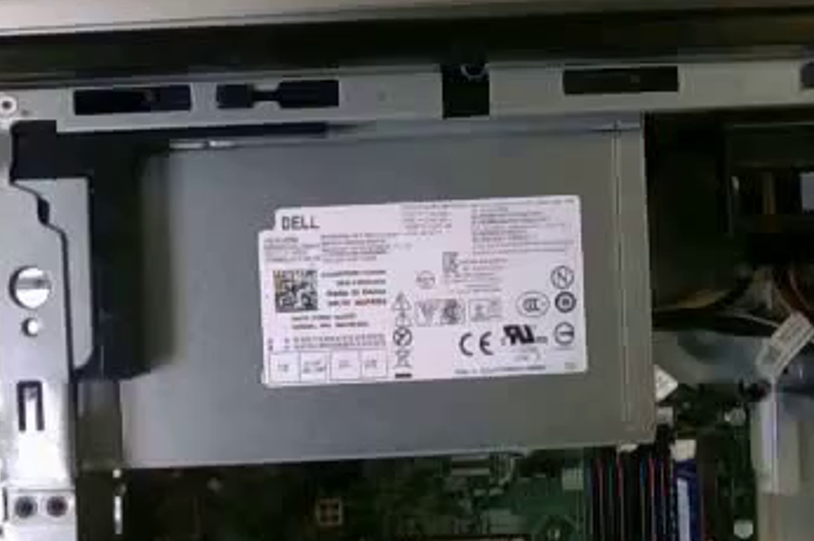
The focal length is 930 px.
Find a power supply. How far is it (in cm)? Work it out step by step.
Pixel: (372, 335)
Edges: (144, 303), (644, 277)
Apparent size = √((644 − 144)² + (303 − 277)²) = 501 px
Actual size ≈ 12.1 cm
Depth = focal length × actual size ÷ apparent size = 930 × 12.1 ÷ 501 = 22.5 cm
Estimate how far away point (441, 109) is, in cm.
21.3
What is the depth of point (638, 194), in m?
0.224
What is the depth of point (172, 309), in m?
0.223
